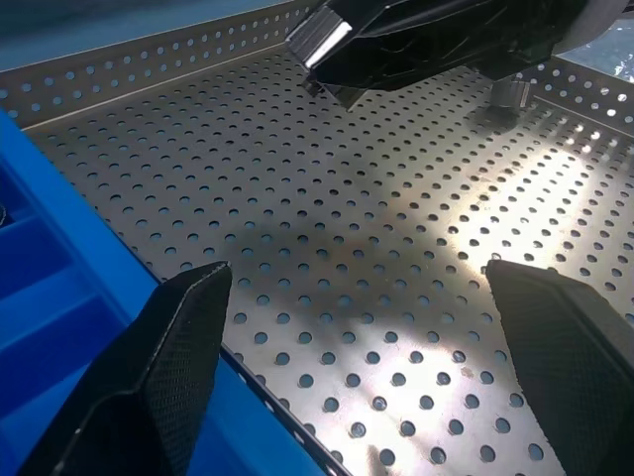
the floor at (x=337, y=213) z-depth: 26.5 centimeters
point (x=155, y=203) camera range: 26.0 centimeters
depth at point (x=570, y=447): 7.0 centimeters
